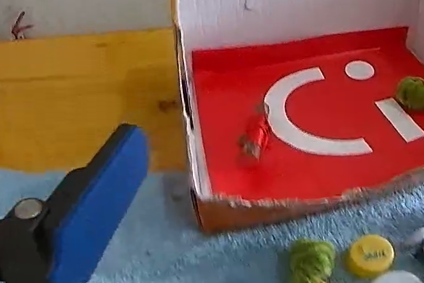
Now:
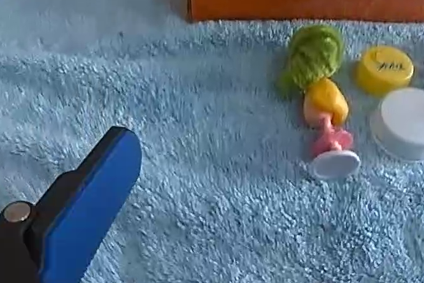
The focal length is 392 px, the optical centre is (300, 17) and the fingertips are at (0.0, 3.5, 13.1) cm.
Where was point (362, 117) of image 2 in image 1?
out of view
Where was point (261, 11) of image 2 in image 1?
[261, 220]
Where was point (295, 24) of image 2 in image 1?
[292, 227]
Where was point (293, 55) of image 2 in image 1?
[294, 270]
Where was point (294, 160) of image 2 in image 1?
out of view
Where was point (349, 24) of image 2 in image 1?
[337, 215]
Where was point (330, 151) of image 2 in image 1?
out of view
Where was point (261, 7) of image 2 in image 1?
[261, 221]
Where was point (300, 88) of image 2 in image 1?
out of view
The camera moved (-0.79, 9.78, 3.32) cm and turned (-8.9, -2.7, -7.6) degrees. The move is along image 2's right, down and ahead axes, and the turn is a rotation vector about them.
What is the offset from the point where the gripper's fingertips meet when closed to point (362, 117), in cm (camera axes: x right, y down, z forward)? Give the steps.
Match in image 1: out of view, so can't triangulate
Depth ≈ 18.5 cm
Right of the camera ≈ 3.0 cm
Down from the camera ≈ 4.9 cm
From the fingertips = (right, down, depth) - fingertips = (3.0, 4.9, 18.5) - (0.0, 3.5, 13.1) = (3.0, 1.4, 5.4) cm
Between the fingers? no
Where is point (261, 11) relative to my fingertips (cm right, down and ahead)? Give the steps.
Match in image 1: (261, 220)
Lens distortion: too large to triangulate
Depth ≈ 22.0 cm
Right of the camera = (x - centre x) · depth / focal length = (261 - 300) · 22.0 / 392 = -2.2 cm
Down from the camera = (y - centre y) · depth / focal length = (11 - 17) · 22.0 / 392 = -0.3 cm
From the fingertips = (right, down, depth) - fingertips = (-2.2, -0.3, 22.0) - (0.0, 3.5, 13.1) = (-2.2, -3.8, 8.9) cm
Between the fingers? no
